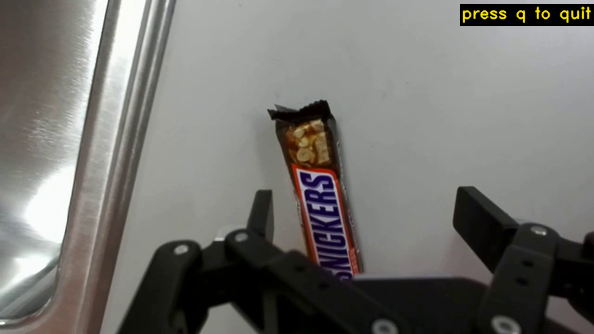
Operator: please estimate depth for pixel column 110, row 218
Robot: I'd estimate 21.3 cm.
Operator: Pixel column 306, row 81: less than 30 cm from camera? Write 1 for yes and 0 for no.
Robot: 1
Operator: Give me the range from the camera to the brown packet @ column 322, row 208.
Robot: Depth: 19.2 cm.
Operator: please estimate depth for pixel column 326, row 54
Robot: Depth: 19.3 cm.
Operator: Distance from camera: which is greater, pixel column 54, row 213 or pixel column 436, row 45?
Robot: The more distant is pixel column 54, row 213.
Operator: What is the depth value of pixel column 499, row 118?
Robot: Roughly 20.3 cm.
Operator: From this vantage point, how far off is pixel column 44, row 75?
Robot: 20.2 cm or so.
